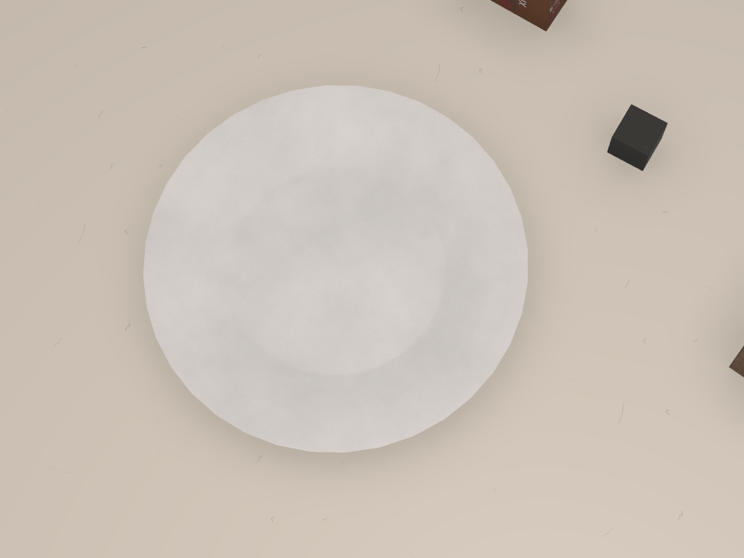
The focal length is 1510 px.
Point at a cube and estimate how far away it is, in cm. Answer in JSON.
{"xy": [637, 137], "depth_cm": 88.5}
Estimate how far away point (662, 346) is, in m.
0.87
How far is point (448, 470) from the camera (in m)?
0.86
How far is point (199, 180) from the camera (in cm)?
89.6
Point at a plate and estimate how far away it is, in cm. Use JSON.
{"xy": [335, 268], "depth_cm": 88.8}
